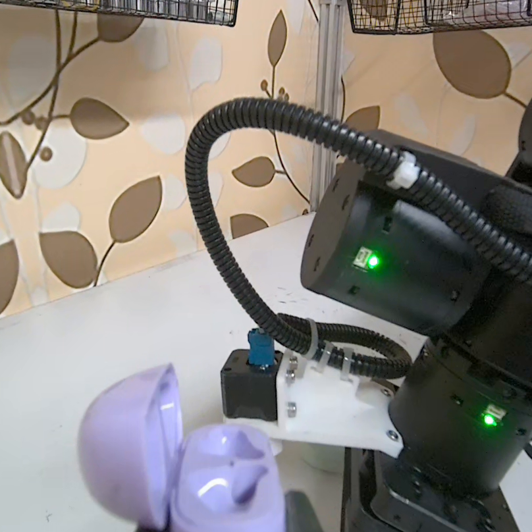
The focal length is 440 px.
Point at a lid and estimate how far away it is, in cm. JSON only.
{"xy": [132, 421], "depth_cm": 8.0}
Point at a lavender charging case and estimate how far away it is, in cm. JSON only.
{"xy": [202, 487], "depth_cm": 7.9}
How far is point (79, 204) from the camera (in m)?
0.623
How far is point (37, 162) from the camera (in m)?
0.572
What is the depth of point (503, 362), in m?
0.176
